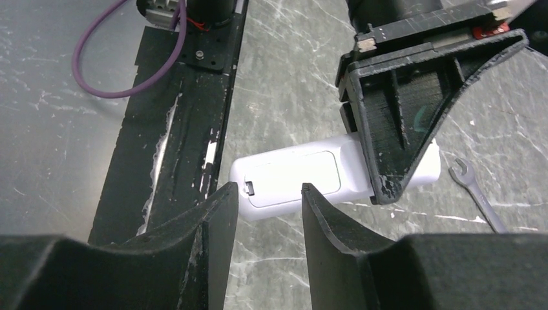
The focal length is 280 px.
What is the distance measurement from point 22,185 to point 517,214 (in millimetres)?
709

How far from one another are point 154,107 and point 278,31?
23.2 cm

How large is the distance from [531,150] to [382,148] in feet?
1.805

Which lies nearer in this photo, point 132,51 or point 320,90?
point 132,51

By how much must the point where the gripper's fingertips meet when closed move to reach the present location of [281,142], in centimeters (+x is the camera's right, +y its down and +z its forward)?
(0.9, -3.5, 24.7)

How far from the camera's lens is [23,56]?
1.102 feet

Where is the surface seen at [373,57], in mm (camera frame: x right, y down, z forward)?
(55, -56, 162)

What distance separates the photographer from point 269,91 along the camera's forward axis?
0.416m

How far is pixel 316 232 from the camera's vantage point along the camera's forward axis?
3.25 inches

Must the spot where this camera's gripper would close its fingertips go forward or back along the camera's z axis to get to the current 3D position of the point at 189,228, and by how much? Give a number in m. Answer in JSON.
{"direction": "back", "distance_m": 0.064}

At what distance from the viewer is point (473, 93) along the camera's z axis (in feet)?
1.752

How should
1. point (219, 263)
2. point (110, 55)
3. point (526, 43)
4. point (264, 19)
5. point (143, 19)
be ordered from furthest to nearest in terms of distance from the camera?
point (264, 19) > point (143, 19) > point (110, 55) > point (526, 43) > point (219, 263)

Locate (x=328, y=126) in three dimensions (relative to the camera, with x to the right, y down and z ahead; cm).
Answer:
(7.5, -4.2, 42.5)

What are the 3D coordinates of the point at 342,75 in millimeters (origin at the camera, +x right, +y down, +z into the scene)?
(44, -55, 197)

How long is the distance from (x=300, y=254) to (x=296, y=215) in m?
0.050

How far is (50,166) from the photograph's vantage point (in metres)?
0.309

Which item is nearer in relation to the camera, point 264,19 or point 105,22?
point 105,22

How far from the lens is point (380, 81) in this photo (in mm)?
169

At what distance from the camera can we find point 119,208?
313mm

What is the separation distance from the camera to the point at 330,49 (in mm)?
471

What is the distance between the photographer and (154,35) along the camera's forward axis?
1.270 feet

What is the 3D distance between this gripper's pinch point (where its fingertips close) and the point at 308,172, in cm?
4.3

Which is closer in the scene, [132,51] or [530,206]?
[132,51]

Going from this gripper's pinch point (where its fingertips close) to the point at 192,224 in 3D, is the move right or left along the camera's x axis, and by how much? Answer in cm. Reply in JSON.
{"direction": "left", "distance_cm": 2.2}

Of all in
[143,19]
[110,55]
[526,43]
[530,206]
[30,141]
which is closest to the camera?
[526,43]

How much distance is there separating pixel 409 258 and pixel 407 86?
161 mm

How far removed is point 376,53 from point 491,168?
45.7 centimetres
